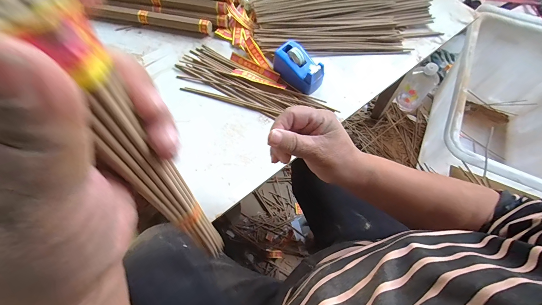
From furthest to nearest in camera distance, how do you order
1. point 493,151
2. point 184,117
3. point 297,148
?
point 493,151
point 184,117
point 297,148

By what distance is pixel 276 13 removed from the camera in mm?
554

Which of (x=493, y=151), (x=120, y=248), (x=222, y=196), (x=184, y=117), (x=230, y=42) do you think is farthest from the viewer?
(x=493, y=151)

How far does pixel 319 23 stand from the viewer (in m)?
0.562

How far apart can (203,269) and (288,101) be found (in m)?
0.328

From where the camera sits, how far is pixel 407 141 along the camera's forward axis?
0.919 m

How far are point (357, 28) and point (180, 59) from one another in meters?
0.398

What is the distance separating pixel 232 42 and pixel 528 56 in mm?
971

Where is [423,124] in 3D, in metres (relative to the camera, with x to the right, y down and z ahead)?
(0.571, -0.105, 0.940)

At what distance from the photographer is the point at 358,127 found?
939 mm

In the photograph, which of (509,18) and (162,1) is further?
(509,18)

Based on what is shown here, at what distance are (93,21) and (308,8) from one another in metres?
0.487

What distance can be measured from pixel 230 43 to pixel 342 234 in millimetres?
455

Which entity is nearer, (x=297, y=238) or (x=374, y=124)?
(x=297, y=238)

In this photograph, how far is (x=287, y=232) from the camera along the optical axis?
800 mm

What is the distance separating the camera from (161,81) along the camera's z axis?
507 millimetres

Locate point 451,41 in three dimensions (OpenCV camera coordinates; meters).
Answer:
(0.766, -0.470, 1.062)

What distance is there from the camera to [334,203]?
1.482ft

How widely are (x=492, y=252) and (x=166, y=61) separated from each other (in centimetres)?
58.6

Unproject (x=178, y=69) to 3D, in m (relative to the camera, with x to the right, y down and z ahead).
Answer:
(-0.192, -0.172, 0.521)

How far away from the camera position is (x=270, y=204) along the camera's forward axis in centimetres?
84.0

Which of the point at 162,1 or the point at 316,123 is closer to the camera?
the point at 316,123

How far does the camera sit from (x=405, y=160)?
0.892m
